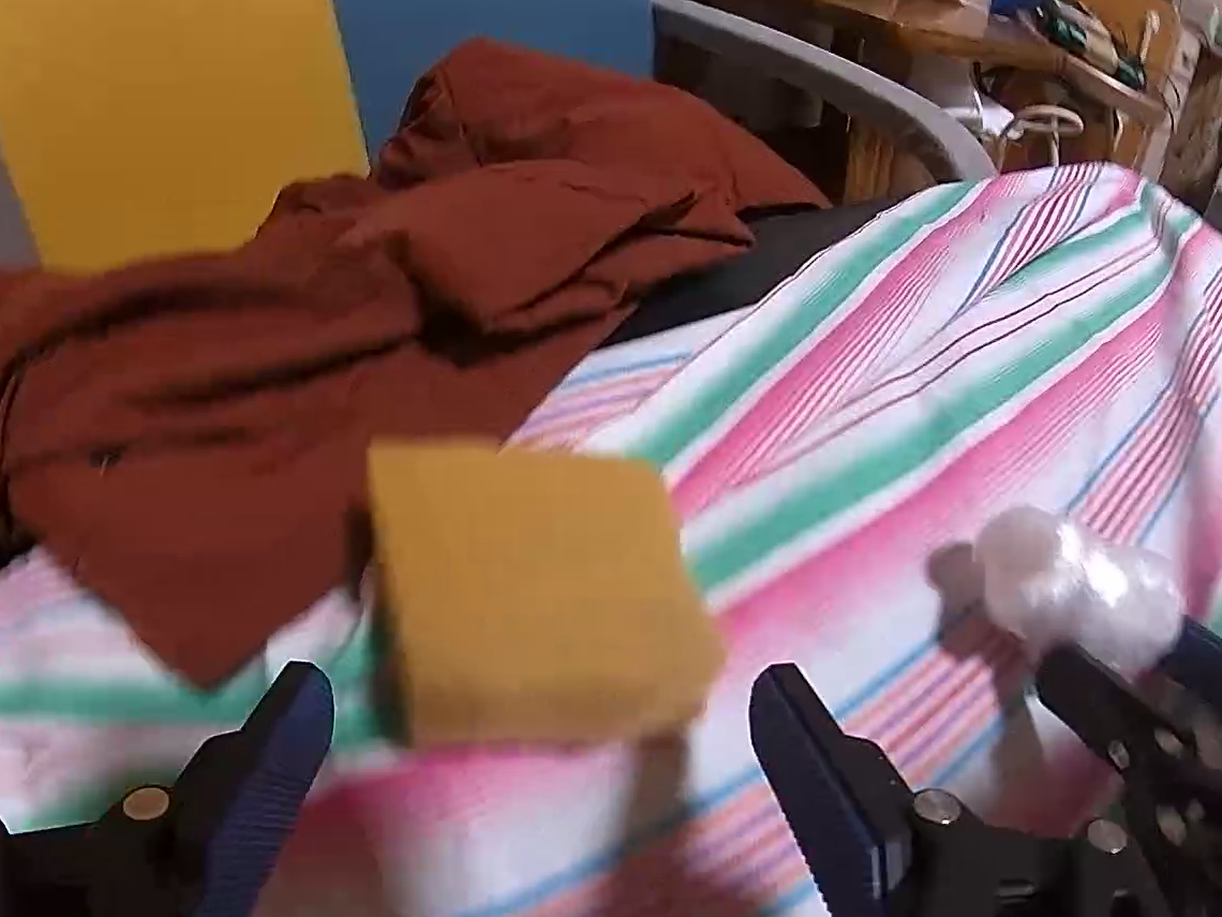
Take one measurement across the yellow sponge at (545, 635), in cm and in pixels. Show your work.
Actual size ≈ 6.0 cm
Edge pixels: (543, 450), (547, 747)
Size in the image = √((547 − 543)² + (747 − 450)²) = 297 px
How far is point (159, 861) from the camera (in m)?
0.061
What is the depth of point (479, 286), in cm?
19.1
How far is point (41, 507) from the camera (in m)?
0.139
